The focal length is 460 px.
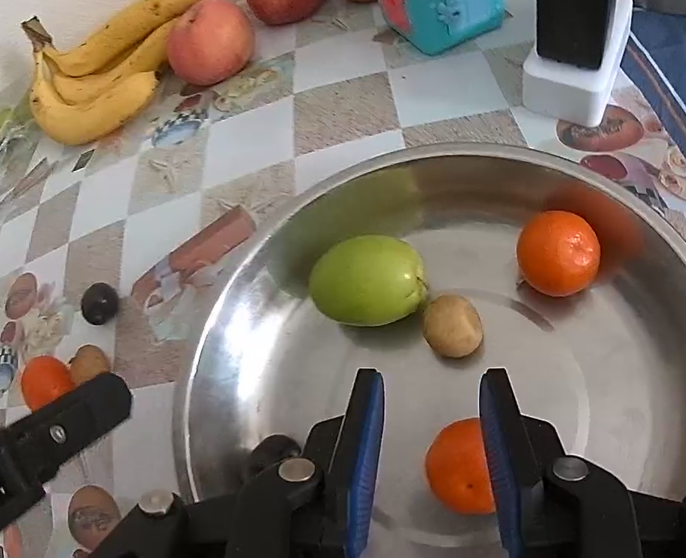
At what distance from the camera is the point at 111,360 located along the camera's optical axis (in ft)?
0.851

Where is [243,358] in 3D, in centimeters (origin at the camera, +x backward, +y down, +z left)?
(-21.4, 3.7, 4.8)

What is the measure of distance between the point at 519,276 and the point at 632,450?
0.094m

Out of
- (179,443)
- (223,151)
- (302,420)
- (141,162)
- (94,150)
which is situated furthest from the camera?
(94,150)

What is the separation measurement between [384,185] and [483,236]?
5.4 cm

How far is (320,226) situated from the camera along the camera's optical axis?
8.69 inches

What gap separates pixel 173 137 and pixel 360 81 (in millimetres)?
148

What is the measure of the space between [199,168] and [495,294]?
8.36 inches

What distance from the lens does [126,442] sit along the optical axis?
0.233 meters

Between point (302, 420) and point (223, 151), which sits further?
point (223, 151)

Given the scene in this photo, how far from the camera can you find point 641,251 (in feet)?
0.540

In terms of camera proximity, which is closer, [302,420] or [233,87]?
[302,420]

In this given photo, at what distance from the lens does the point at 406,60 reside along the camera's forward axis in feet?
0.951

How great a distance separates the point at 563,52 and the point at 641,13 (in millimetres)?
141

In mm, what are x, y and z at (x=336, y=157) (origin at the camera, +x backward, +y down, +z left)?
(-264, -71, 5)

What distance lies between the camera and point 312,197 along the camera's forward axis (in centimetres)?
21.6

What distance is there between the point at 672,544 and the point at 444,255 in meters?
0.171

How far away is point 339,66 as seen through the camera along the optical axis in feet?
0.998

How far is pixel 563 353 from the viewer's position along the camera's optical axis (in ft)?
0.592

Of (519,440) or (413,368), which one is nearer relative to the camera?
(519,440)

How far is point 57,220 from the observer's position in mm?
339

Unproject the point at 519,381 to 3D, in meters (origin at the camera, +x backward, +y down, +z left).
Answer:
(-0.182, 0.044, -0.074)

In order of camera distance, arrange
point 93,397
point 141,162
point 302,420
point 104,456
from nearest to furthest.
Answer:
1. point 93,397
2. point 302,420
3. point 104,456
4. point 141,162
